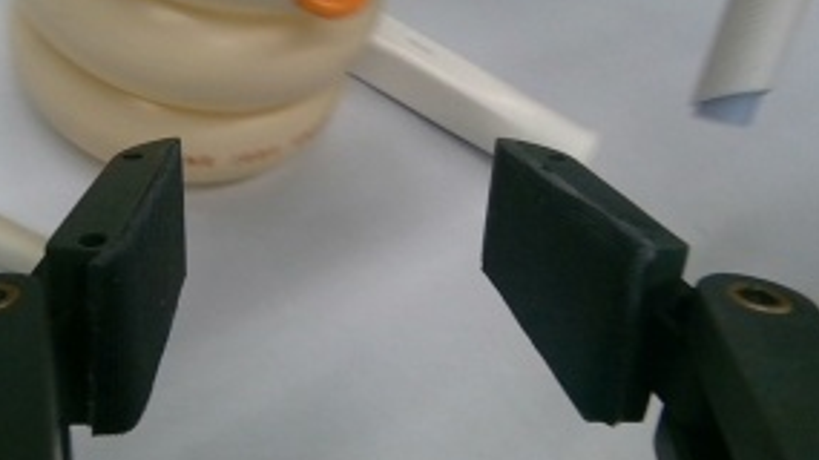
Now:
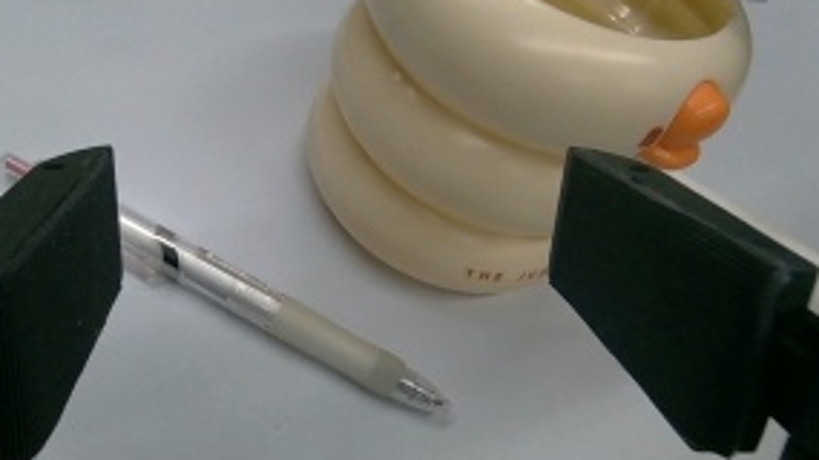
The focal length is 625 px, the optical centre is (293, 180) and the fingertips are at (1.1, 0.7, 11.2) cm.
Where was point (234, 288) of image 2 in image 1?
out of view
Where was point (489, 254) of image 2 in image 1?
[198, 137]
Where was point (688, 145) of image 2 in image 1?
out of view
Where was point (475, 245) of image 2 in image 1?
[194, 130]
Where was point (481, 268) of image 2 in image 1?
[195, 154]
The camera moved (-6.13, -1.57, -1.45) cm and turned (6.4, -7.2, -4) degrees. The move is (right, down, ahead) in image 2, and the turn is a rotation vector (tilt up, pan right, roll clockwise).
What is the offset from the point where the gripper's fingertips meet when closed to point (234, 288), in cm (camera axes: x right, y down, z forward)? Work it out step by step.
Same point in image 1: out of view, so can't triangulate
Depth by eye ≈ 17.6 cm
Right of the camera = (x - centre x) * depth / focal length = (234 - 293) * 17.6 / 625 = -1.7 cm
Down from the camera = (y - centre y) * depth / focal length = (288 - 180) * 17.6 / 625 = 3.0 cm
From the fingertips = (right, down, depth) - fingertips = (-1.7, 3.0, 17.6) - (1.1, 0.7, 11.2) = (-2.8, 2.3, 6.4) cm
Would closing now pinch that exact spot? no
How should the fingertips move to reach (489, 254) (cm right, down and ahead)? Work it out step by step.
Same point in image 1: (198, 137)
Lens distortion: small
Corrected for the turn = (198, 137) rotated by (-6.4, 7.2, 4) degrees = (278, 203)
Parallax in x = 278 - 489 = -211 px
Pixels from centre = 278 - 293 = -15 px
Depth = (focal length * move right - pixels from centre * move ahead) / parallax = (625 * (-6.13) - (-15) * (-1.45)) / (-211) = (-3831.25 - 21.75) / (-211) = -3853 / (-211) = 18.3 cm
Right of the camera = (x - centre x) * depth / focal length = (489 - 293) * 18.3 / 625 = 5.7 cm
Down from the camera = (y - centre y) * depth / focal length = (254 - 180) * 18.3 / 625 = 2.2 cm
From the fingertips = (right, down, depth) - fingertips = (5.7, 2.2, 18.3) - (1.1, 0.7, 11.2) = (4.6, 1.5, 7.1) cm
Would closing now pinch that exact spot? no
